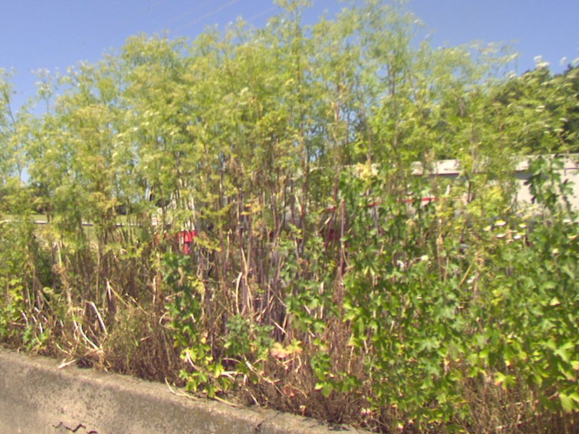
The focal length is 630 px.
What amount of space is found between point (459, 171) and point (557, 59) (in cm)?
59

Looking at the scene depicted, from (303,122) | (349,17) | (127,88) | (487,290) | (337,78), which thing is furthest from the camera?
(127,88)

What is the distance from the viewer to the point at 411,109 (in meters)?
2.95

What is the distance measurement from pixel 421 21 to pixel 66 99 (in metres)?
2.52

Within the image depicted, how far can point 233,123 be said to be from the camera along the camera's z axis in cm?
312

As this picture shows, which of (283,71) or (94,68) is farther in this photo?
(94,68)

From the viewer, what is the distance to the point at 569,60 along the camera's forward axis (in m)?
2.45

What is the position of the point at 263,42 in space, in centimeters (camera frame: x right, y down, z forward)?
(-13, -82, 304)

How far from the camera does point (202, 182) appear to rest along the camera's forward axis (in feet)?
9.60

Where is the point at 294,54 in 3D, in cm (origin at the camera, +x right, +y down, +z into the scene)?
(2, -79, 318)

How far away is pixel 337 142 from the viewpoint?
359 cm

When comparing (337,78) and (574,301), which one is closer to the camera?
(574,301)

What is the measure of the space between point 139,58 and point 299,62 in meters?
1.19

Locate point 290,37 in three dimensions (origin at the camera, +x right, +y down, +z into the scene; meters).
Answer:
(0.00, -0.90, 3.29)

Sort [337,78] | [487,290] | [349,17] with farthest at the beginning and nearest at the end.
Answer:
[337,78] → [487,290] → [349,17]

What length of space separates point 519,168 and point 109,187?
6.10 feet

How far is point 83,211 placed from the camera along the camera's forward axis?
9.84 feet

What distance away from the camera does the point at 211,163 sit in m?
2.89

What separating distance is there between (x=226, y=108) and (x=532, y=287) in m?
1.47

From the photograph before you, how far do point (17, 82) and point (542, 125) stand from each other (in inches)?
114

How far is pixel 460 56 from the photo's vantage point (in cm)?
263

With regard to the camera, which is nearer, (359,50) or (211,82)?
(359,50)

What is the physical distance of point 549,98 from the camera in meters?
2.45
